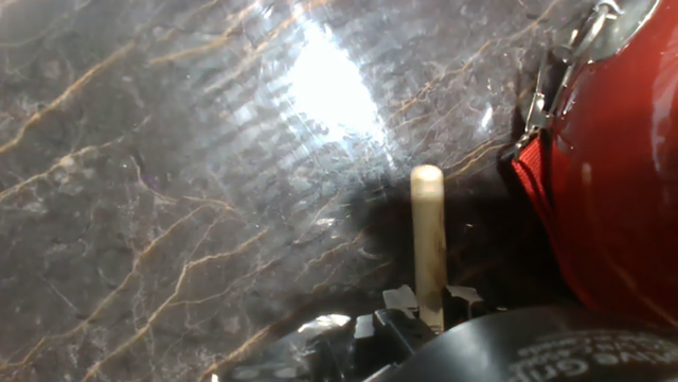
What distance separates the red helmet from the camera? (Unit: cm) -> 16.1 centimeters
